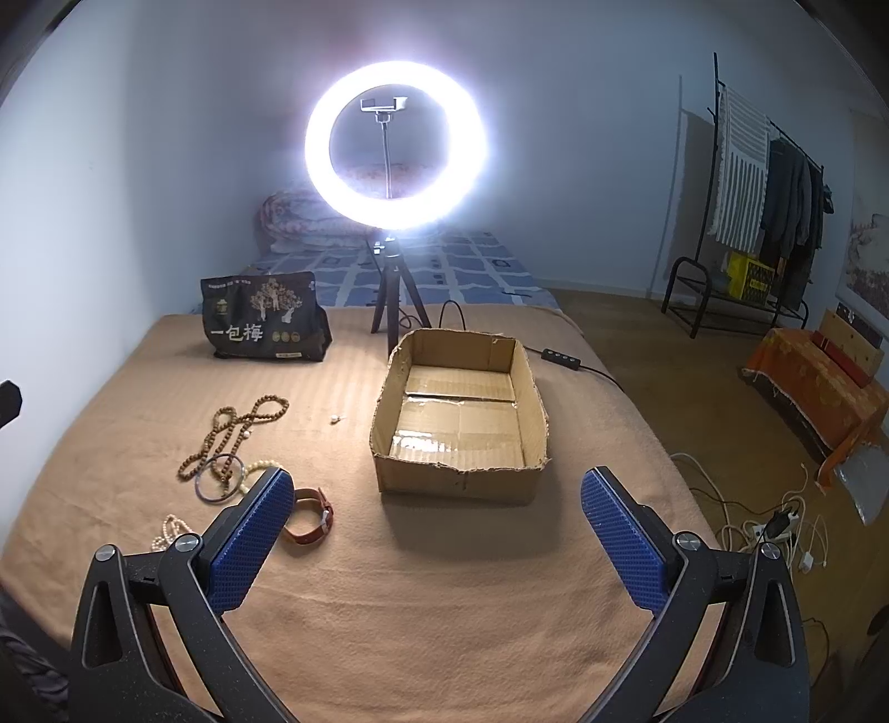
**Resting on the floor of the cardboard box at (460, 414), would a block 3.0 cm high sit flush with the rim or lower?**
yes

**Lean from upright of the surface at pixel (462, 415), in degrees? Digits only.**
89

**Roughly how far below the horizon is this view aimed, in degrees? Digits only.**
32

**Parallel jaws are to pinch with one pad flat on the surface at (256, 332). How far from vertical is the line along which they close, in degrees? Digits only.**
71

